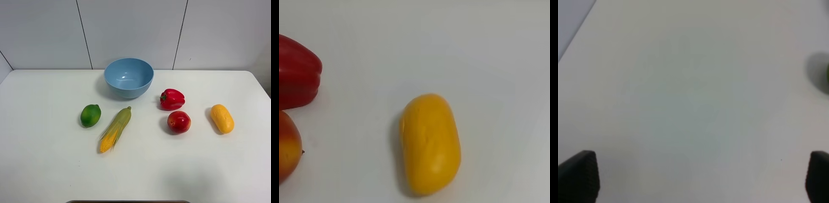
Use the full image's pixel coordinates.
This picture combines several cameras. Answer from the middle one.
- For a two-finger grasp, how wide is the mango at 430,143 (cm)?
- Approximately 5.8 centimetres.
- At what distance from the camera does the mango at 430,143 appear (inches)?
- Looks like 16.9 inches.
